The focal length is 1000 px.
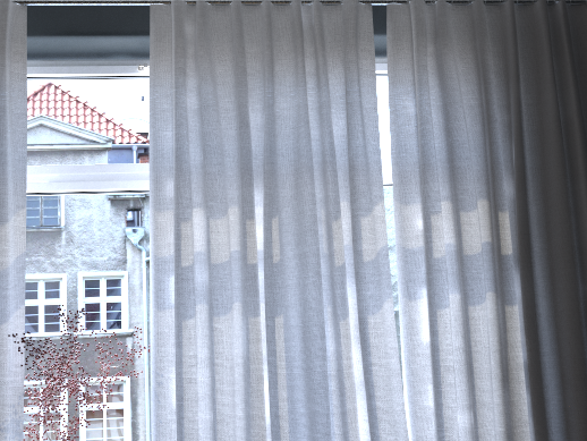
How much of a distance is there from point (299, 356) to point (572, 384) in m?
0.99

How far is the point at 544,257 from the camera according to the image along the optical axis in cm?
369

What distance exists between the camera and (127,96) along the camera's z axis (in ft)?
13.6

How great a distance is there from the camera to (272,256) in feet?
11.8

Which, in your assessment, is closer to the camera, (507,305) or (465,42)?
(507,305)

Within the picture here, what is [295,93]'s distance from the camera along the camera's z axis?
3.77m

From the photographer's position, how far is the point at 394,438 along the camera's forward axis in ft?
11.4

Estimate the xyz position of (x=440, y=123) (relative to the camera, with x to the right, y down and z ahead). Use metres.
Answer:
(0.56, -0.37, 3.79)

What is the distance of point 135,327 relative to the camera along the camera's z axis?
364 centimetres

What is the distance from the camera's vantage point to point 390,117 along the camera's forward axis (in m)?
3.79

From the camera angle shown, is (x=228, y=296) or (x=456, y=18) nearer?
(x=228, y=296)

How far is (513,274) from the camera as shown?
363 cm

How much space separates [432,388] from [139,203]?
1383 millimetres

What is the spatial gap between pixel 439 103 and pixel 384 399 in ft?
3.74

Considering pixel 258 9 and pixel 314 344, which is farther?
pixel 258 9

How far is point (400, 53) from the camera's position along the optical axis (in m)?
3.84

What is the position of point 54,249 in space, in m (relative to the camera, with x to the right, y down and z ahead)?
(-0.93, 0.12, 4.00)

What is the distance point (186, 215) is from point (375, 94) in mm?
854

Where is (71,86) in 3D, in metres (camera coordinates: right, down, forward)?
(-0.89, -0.54, 4.15)

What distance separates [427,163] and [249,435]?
1172mm

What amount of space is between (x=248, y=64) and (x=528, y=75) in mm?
1077
